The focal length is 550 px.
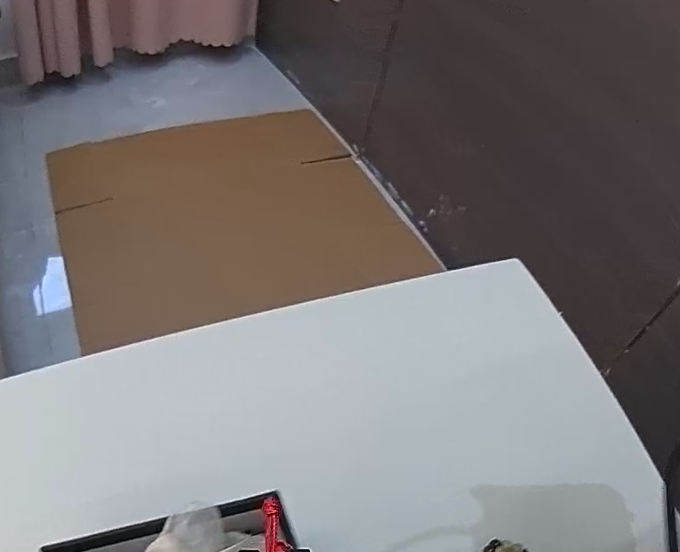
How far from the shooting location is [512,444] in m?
0.328

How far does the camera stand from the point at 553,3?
73.1 centimetres

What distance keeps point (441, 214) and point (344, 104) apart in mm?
432

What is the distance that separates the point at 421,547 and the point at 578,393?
0.174 metres

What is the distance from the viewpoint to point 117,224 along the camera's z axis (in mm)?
1046

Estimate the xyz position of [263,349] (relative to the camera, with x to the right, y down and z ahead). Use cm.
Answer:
(-4.8, 4.6, 34.1)

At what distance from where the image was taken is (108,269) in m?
0.960

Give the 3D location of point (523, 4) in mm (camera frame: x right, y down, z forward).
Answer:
(301, -457, 784)

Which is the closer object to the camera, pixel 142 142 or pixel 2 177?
pixel 2 177

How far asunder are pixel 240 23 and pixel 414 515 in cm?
161.8

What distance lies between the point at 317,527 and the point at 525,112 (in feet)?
2.557

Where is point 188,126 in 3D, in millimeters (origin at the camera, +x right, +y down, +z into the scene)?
(-367, -395, 1332)

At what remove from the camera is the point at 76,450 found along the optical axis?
268 mm

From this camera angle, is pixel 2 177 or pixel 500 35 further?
pixel 2 177

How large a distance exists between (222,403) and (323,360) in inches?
2.82

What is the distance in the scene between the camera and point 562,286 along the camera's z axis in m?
0.847

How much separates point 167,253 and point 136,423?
2.502 feet

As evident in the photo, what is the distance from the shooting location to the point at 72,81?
4.759ft

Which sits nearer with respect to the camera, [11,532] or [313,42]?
[11,532]

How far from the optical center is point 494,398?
0.349 m

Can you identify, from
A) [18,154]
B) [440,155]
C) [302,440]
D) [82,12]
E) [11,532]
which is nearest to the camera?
[11,532]

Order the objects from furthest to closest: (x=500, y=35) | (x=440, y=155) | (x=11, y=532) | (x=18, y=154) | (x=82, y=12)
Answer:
(x=82, y=12)
(x=18, y=154)
(x=440, y=155)
(x=500, y=35)
(x=11, y=532)

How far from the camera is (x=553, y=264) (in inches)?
33.77
